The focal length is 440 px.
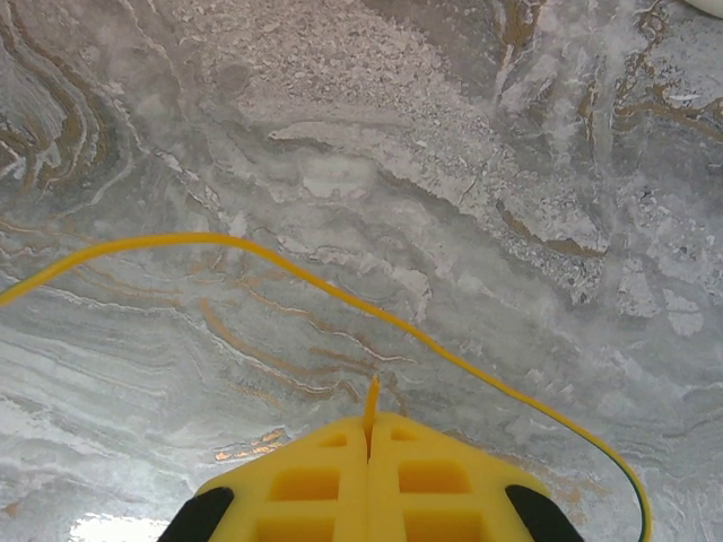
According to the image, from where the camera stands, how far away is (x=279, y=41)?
153 mm

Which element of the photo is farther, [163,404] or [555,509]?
[163,404]

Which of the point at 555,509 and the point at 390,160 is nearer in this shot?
the point at 555,509

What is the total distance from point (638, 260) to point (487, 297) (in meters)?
0.05

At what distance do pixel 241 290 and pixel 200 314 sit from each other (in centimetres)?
1.5

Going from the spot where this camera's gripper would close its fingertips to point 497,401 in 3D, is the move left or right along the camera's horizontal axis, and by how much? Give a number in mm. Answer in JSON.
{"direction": "right", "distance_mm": 43}

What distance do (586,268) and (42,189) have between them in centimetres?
18.5

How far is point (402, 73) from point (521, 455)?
134 millimetres

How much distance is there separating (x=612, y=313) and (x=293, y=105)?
0.422 feet

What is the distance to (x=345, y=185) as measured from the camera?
0.487ft

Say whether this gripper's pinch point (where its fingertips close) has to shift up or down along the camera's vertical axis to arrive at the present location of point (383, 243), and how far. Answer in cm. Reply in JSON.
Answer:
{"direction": "up", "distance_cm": 4.5}

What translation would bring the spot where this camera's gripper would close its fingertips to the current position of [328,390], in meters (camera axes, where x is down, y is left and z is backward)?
(0.003, 0.012, -0.049)

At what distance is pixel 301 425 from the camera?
0.14 m

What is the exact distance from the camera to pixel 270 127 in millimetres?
150

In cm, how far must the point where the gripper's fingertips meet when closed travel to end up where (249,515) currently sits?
3.9

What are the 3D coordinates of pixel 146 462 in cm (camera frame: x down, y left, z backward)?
(6.1, 6.9, -13.9)

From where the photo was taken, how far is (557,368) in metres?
0.14

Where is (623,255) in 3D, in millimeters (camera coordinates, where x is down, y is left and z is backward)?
(-5, -88, -148)

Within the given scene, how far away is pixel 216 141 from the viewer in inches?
5.88

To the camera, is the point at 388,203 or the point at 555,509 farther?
the point at 388,203

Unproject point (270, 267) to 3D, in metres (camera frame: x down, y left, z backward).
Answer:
(-0.001, 0.031, -0.146)

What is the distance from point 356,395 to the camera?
142mm

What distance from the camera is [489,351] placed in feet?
0.47

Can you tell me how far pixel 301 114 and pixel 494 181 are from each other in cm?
7.0

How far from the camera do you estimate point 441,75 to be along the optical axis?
0.501 feet
